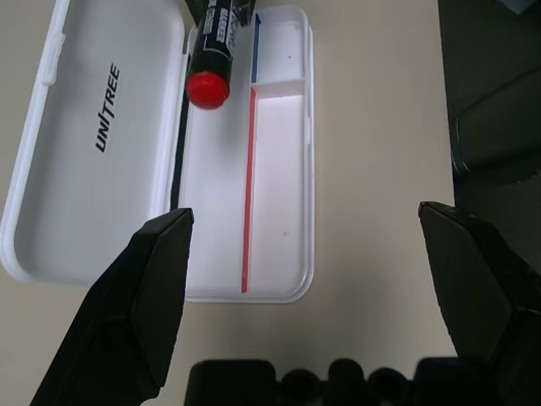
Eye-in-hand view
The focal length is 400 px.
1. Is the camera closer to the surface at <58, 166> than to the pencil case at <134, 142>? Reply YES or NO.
YES
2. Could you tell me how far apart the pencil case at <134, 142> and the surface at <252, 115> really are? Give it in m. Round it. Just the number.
0.08
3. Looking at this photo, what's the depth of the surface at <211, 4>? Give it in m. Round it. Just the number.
0.20
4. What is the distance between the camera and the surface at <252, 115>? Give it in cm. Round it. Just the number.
26
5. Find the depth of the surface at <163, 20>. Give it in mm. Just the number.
273
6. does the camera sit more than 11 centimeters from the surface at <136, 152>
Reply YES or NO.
YES
